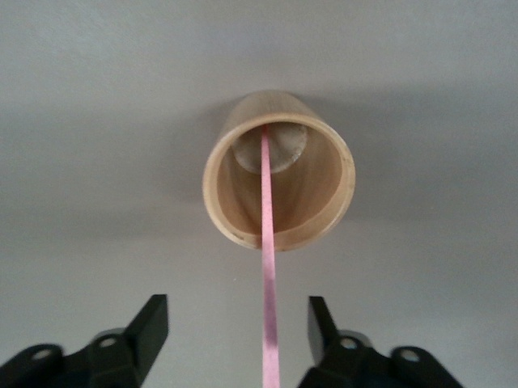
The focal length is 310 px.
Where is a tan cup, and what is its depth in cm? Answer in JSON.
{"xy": [312, 162], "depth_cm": 24.7}
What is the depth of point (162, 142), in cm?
28.7
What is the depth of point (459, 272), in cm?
35.1
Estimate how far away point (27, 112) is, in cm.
27.4
